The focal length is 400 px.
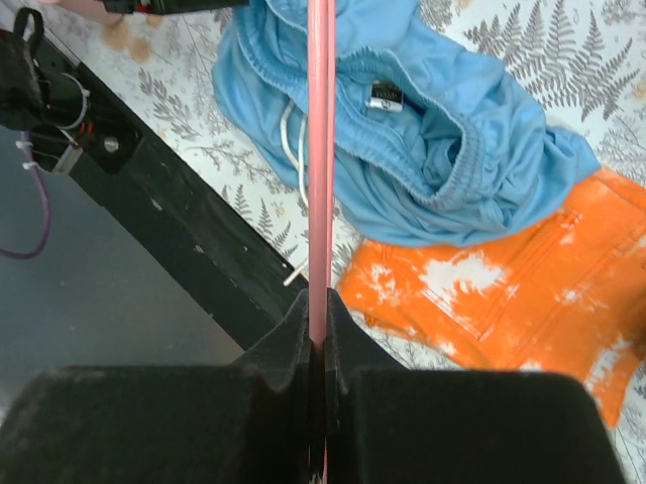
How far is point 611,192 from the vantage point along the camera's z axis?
1.129 feet

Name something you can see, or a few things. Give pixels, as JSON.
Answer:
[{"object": "hanger", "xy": [320, 151]}]

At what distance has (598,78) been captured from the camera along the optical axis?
1.190ft

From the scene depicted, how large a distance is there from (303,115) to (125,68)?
24.3 centimetres

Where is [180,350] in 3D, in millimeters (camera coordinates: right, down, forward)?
(-185, 134, 509)

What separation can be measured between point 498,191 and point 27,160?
1.904ft

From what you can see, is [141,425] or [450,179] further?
[450,179]

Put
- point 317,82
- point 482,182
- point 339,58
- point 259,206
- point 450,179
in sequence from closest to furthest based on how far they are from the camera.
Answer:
point 317,82, point 450,179, point 482,182, point 339,58, point 259,206

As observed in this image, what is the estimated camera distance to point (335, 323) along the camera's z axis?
4.14 inches

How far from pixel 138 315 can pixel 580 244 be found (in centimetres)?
51.1

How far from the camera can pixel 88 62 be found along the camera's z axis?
0.485 meters

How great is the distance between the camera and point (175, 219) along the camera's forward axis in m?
0.486

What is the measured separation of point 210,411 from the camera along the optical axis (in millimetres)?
32

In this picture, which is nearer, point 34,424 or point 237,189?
point 34,424

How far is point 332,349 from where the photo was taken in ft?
0.288

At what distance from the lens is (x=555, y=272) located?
1.200 ft

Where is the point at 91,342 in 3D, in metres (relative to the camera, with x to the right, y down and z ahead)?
(-0.320, 0.132, 0.542)

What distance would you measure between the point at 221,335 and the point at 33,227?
12.12 inches
